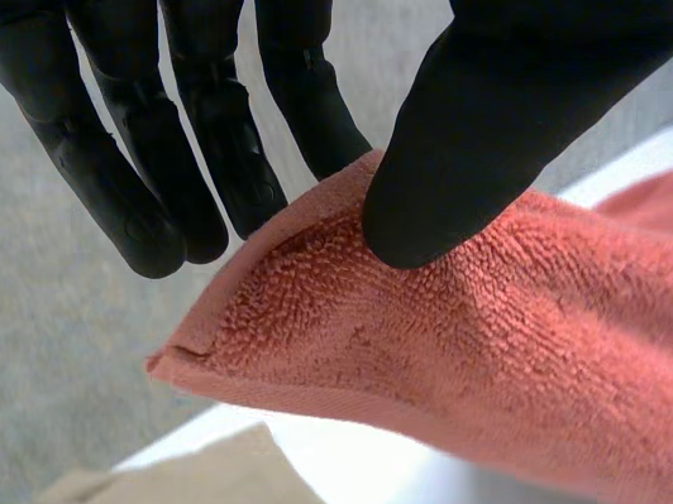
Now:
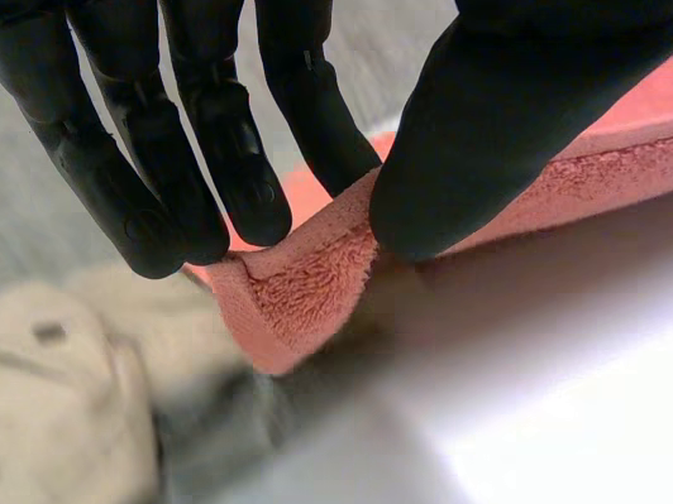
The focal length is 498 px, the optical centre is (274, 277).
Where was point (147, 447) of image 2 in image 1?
out of view
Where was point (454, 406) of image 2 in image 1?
out of view
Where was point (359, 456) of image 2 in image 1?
out of view
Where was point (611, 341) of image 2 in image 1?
out of view
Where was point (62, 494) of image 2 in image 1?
out of view
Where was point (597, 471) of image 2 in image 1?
out of view
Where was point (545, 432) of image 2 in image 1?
out of view
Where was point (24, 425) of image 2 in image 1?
out of view
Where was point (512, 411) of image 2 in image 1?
out of view
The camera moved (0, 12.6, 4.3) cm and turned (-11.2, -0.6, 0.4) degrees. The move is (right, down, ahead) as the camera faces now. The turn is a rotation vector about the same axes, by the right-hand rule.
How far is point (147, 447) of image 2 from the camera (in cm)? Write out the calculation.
Same point in image 1: out of view, so can't triangulate
Depth ≈ 22.9 cm
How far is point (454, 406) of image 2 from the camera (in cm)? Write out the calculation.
Same point in image 1: out of view, so can't triangulate
Depth ≈ 19.9 cm
